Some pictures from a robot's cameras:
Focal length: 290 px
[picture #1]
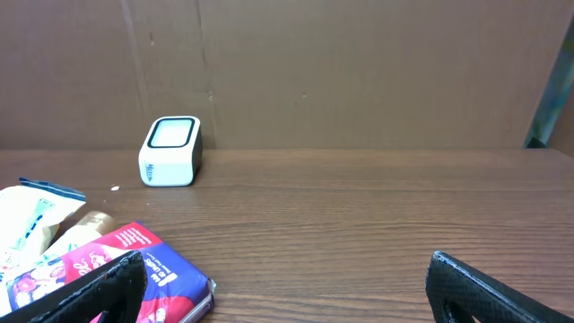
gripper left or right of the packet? right
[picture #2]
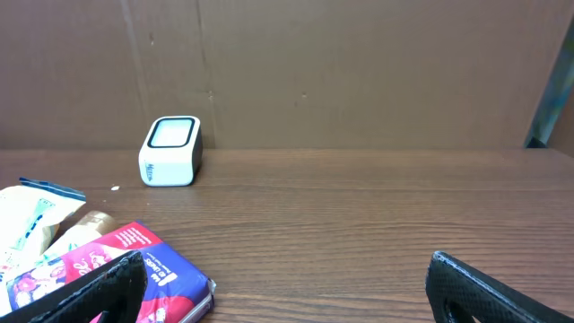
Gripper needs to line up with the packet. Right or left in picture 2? left
